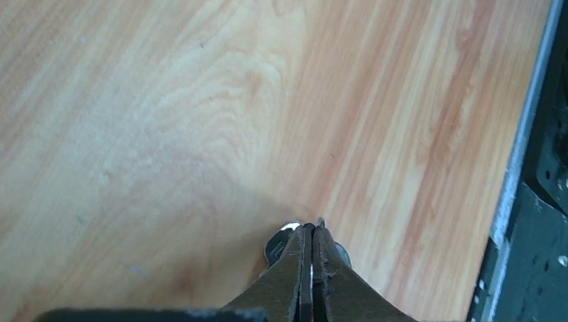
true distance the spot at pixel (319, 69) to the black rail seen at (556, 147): 19.7 cm
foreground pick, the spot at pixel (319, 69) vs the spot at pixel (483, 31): the spot at pixel (319, 69)
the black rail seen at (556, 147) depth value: 26.3 cm
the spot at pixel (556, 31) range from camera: 28.9 cm
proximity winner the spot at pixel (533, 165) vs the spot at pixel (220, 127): the spot at pixel (220, 127)
